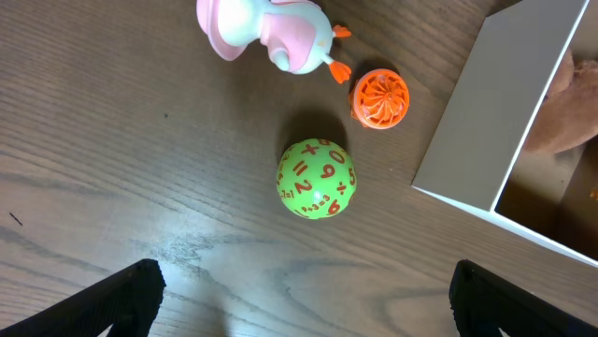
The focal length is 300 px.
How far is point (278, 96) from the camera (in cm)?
27.2
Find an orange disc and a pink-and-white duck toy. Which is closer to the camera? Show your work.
Orange disc: pixel (378, 96), depth ≈ 26.3 cm
Pink-and-white duck toy: pixel (287, 22), depth ≈ 21.9 cm
Compare the depths: 21.9 < 26.3
Answer: pink-and-white duck toy
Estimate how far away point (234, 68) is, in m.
0.263
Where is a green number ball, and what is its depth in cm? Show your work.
Pixel: (316, 181)
Edges: (316, 139), (316, 218)
Size in the image = 218 - 139 = 79 px
Physical size ≈ 6.2 cm
Depth = focal length × physical size / size in the image = 300 × 6.2 / 79 = 23.5 cm
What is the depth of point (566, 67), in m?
0.233
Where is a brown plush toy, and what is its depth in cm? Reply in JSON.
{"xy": [565, 123], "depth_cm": 23.9}
